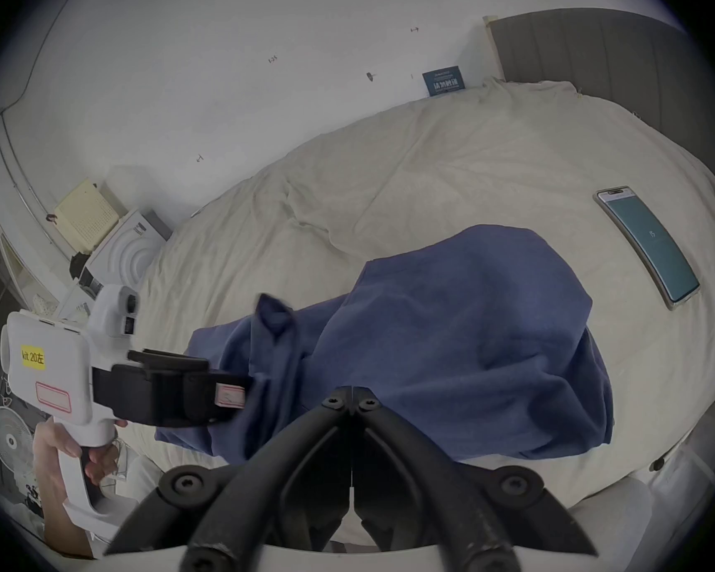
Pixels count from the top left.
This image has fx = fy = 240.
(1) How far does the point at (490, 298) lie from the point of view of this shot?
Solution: 142 mm
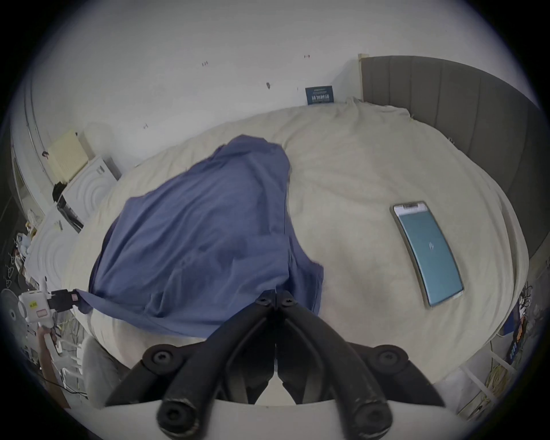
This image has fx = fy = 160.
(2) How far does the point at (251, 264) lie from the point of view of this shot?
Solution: 194 mm
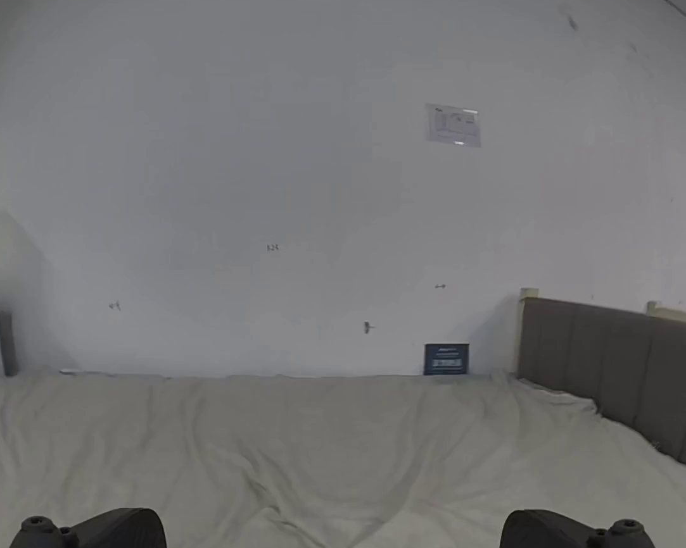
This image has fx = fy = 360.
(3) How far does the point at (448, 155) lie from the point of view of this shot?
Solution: 1321 mm
